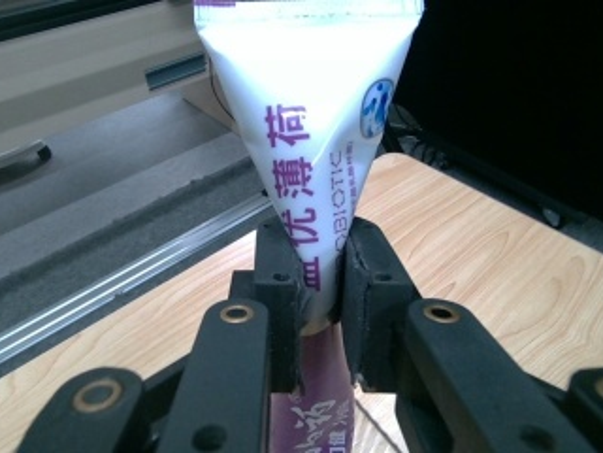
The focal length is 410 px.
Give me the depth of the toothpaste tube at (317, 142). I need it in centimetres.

approx. 7.9 cm

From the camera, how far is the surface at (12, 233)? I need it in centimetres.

approx. 129.6 cm

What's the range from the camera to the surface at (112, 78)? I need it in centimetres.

approx. 117.4 cm

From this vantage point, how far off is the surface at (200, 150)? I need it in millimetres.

approx. 1637 mm

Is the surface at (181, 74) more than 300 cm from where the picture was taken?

no

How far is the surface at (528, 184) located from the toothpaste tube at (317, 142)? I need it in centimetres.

approx. 129.9 cm

